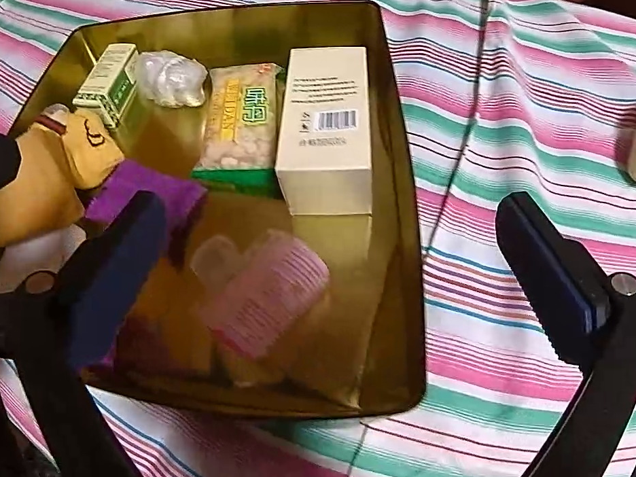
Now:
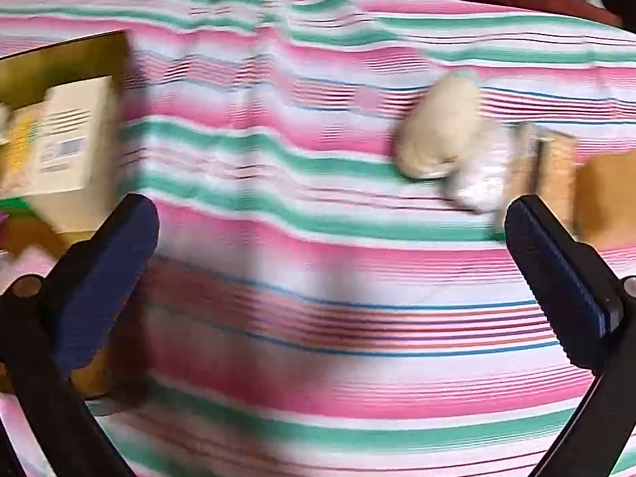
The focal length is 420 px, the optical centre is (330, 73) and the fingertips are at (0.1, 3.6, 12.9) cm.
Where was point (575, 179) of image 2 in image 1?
out of view
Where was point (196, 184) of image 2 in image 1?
[451, 172]
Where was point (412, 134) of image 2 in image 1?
out of view
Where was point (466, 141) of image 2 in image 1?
out of view
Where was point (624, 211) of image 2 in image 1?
out of view
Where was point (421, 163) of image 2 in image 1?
out of view
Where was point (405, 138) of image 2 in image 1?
out of view
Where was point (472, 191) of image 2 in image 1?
out of view
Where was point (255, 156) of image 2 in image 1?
[513, 148]
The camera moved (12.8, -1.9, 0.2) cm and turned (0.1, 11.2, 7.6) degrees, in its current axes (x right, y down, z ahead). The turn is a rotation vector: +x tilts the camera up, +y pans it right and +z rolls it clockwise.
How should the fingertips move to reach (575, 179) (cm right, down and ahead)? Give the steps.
Match in image 1: out of view, so can't triangulate
Depth ~ 26.1 cm
Right of the camera ~ 17.9 cm
Down from the camera ~ 7.7 cm
Offset = (right, down, depth) - fingertips = (17.9, 7.7, 26.1) - (0.1, 3.6, 12.9) = (17.8, 4.1, 13.2) cm
Between the fingers? no
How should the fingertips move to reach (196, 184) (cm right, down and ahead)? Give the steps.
Match in image 1: (451, 172)
Lens distortion: too large to triangulate
Depth ~ 27.0 cm
Right of the camera ~ -9.2 cm
Down from the camera ~ 7.6 cm
Offset = (right, down, depth) - fingertips = (-9.2, 7.6, 27.0) - (0.1, 3.6, 12.9) = (-9.3, 4.0, 14.1) cm
Between the fingers? no
